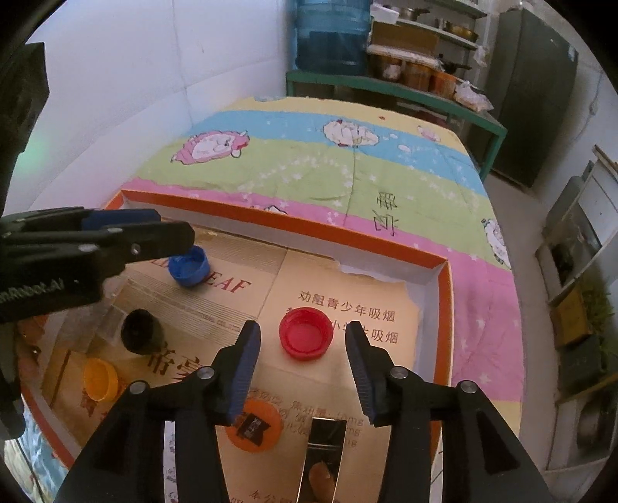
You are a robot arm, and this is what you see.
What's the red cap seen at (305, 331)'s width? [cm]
About 3.0 cm
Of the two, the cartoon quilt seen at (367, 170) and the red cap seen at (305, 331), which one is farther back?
The cartoon quilt
